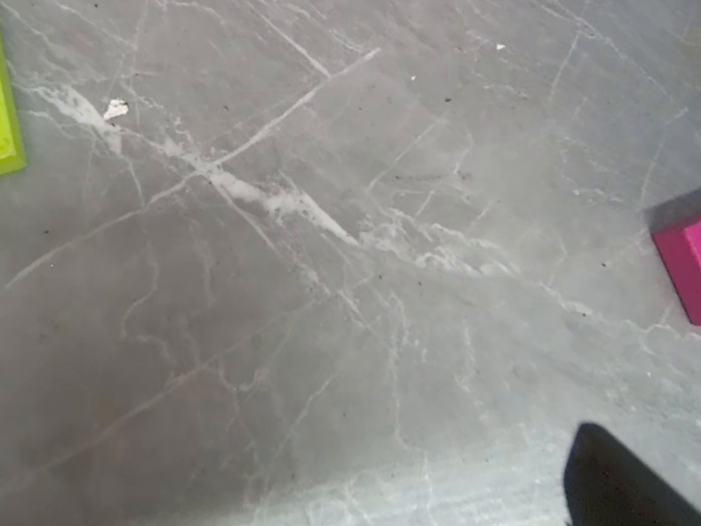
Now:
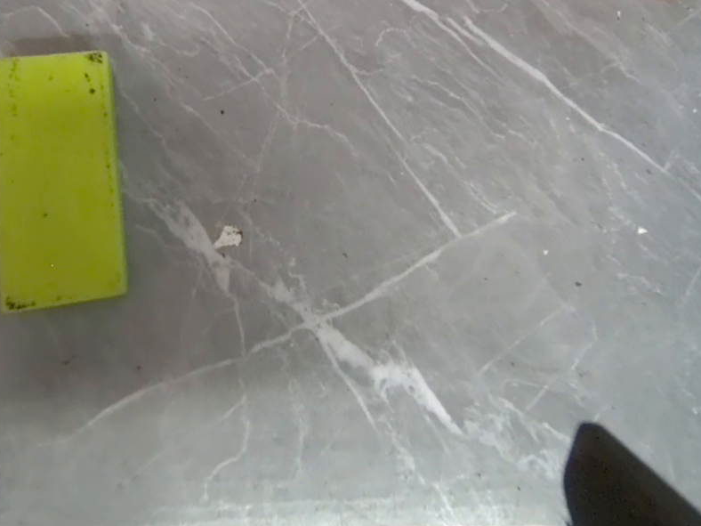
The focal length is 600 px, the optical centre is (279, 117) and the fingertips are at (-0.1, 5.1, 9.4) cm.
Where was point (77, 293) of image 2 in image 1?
out of view
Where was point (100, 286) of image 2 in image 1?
out of view
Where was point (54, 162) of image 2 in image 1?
out of view
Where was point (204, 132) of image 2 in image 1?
[81, 24]
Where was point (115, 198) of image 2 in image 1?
out of view
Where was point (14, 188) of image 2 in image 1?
out of view
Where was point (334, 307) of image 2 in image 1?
[222, 153]
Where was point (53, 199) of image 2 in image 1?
out of view
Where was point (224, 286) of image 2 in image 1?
[117, 150]
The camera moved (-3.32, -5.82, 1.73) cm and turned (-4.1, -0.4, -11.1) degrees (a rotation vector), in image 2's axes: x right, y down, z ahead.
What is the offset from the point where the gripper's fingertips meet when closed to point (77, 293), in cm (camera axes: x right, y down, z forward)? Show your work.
Match in image 1: out of view, so can't triangulate
Estimated depth: about 14.9 cm
Right of the camera: about -5.0 cm
Down from the camera: about 4.1 cm
From the fingertips = (right, down, depth) - fingertips = (-5.0, 4.1, 14.9) - (-0.1, 5.1, 9.4) = (-4.9, -1.0, 5.5) cm
Between the fingers? no
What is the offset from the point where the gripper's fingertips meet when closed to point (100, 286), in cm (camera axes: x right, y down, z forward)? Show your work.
Match in image 1: out of view, so can't triangulate
Estimated depth: about 15.1 cm
Right of the camera: about -4.5 cm
Down from the camera: about 4.0 cm
From the fingertips = (right, down, depth) - fingertips = (-4.5, 4.0, 15.1) - (-0.1, 5.1, 9.4) = (-4.4, -1.1, 5.7) cm
Between the fingers? no
